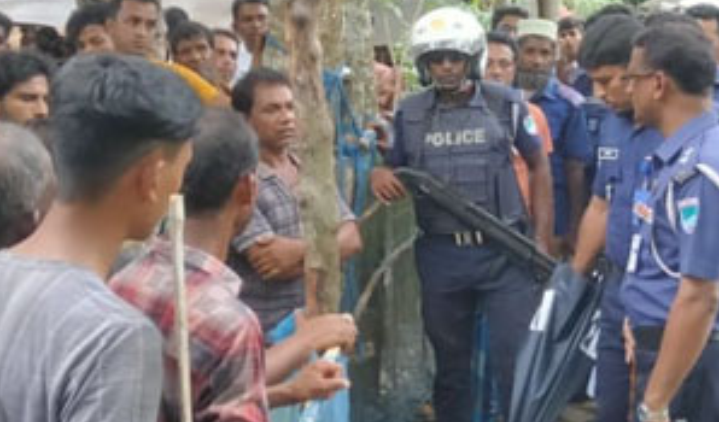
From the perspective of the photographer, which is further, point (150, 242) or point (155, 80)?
point (150, 242)

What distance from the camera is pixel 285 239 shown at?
14.4ft

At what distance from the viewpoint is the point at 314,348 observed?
9.88 ft

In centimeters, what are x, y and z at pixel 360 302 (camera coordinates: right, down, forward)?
(1, 39, 540)

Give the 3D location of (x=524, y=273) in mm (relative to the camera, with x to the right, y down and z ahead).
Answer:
(751, 284, 5593)

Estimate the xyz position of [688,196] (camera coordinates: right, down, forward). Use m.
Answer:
(0.99, -0.04, 3.65)

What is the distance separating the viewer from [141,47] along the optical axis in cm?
573

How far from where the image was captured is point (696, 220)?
362 centimetres

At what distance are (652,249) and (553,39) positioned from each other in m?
3.76

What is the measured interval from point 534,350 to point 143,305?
296cm

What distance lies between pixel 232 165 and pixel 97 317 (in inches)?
31.7

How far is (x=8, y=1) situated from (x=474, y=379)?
6.58m

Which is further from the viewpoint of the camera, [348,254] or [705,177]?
[348,254]

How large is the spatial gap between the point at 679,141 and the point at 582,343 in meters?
1.40

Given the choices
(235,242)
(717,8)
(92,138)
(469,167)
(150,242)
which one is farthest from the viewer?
(717,8)

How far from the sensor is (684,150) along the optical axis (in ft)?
12.2

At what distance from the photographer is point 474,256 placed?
18.4 ft

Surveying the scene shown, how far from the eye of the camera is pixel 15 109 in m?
4.47

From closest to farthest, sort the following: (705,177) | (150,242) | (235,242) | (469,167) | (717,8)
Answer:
(150,242) → (705,177) → (235,242) → (469,167) → (717,8)

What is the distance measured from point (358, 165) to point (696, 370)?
7.81 feet

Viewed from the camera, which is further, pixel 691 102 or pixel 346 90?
pixel 346 90

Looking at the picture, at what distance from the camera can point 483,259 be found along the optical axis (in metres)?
5.60

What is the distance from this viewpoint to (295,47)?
3.69 m
